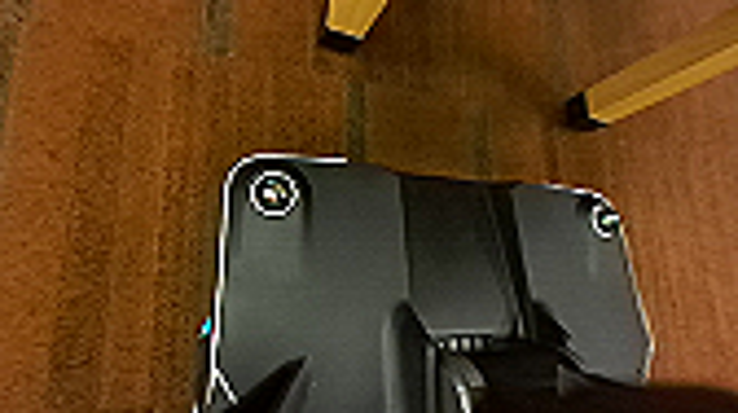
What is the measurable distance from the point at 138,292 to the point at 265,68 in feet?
1.573

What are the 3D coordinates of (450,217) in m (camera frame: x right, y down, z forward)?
(0.121, 0.016, 0.592)

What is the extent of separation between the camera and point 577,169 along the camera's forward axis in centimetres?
108.5

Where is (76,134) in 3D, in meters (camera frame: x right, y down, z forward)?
(-0.490, -0.122, 0.669)

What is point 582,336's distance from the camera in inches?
22.45

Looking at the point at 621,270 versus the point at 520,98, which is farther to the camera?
the point at 520,98

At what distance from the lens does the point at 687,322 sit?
1127 mm

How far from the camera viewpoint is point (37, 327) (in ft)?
1.974

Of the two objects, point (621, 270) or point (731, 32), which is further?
point (731, 32)

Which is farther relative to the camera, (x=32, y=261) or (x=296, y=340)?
(x=32, y=261)

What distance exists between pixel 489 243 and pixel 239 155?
47.8 centimetres

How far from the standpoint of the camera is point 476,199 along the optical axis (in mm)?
628

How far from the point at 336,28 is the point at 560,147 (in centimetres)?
67.3

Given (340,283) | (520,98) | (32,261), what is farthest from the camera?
(520,98)

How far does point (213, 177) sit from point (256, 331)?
1.271 feet

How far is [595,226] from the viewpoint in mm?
642

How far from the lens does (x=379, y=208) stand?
0.517 metres

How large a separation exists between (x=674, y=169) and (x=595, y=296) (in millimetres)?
913

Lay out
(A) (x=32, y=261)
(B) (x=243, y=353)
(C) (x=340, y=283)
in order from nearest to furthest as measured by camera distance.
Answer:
1. (B) (x=243, y=353)
2. (C) (x=340, y=283)
3. (A) (x=32, y=261)

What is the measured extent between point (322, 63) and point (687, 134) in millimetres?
1216

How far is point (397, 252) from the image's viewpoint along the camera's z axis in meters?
0.509

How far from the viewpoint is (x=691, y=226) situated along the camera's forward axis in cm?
121.6

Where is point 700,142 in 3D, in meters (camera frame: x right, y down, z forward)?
(1.091, -0.210, 1.311)
